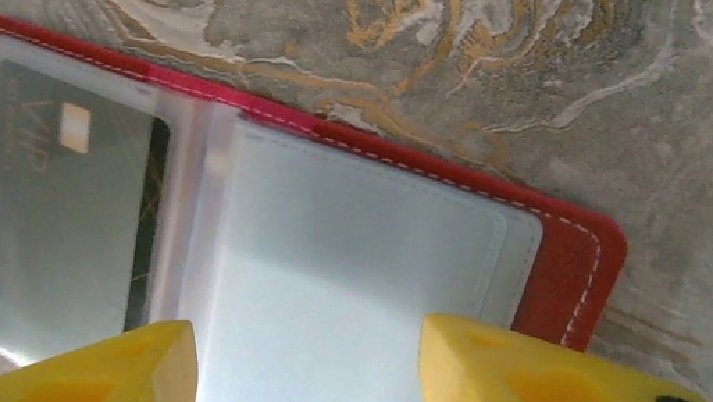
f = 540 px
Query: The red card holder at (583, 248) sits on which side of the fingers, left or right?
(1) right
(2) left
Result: 1
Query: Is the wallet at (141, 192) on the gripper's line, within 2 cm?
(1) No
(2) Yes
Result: 1
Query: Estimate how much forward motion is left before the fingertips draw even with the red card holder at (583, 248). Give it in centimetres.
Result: 0.7 cm.
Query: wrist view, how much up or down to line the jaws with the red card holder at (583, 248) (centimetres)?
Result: 1.4 cm up.
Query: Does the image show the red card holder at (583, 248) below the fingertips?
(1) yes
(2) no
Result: 2
